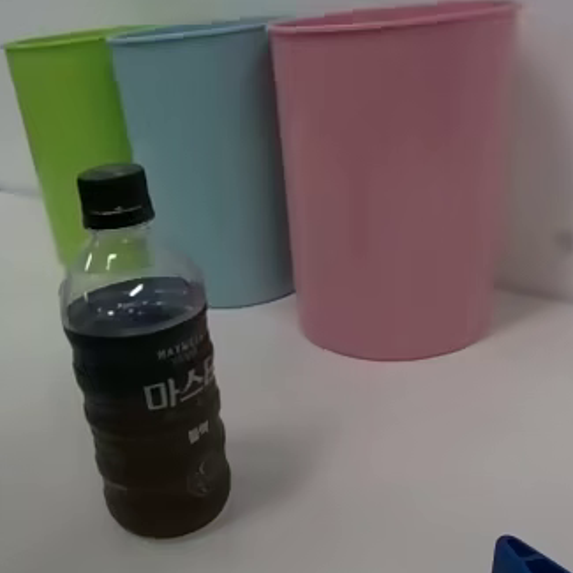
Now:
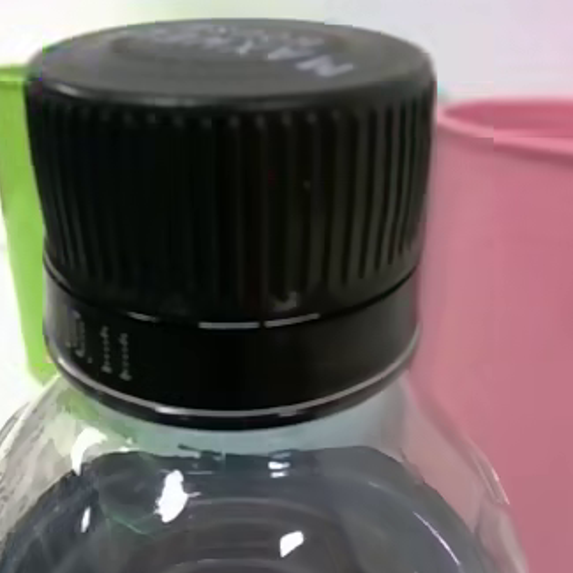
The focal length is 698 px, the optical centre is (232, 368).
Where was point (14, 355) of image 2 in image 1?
[49, 255]
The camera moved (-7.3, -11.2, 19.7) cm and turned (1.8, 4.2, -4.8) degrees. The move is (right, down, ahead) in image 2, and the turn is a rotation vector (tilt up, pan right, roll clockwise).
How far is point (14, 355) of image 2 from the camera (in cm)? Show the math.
Same point in image 1: (49, 255)
Lens distortion: small
Corrected for the turn = (49, 255) rotated by (-1.8, -4.2, 4.8) degrees = (4, 258)
Disparity in y = 258 - 355 = -97 px
Pixels from centre = 258 - 368 = -110 px
Depth = (focal length × move down - pixels from centre × move ahead) / disparity = (698 × (-11.2) - (-110) × 19.7) / (-97) = (-7817.6 - (-2167)) / (-97) = -5650.6 / (-97) = 58.3 cm
